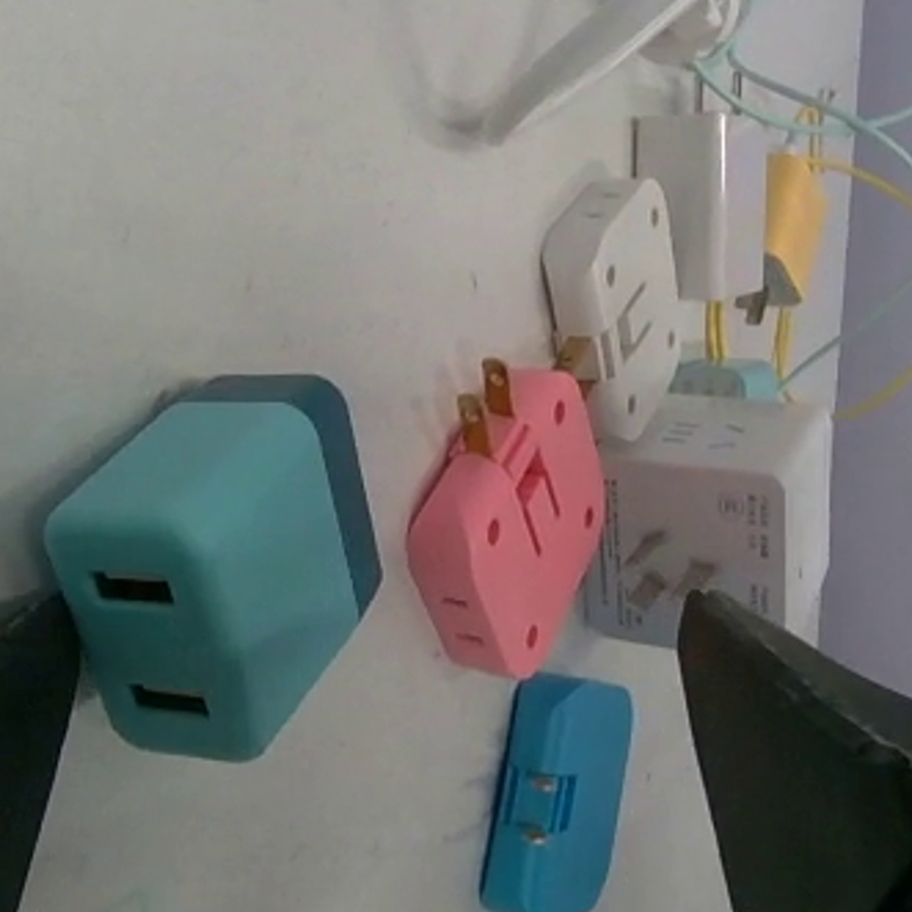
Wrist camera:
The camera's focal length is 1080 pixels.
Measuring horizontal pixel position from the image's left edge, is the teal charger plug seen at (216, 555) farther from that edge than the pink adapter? no
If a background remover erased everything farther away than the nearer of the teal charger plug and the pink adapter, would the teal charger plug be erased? no
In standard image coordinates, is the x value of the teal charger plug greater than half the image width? no
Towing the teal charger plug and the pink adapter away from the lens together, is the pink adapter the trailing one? no
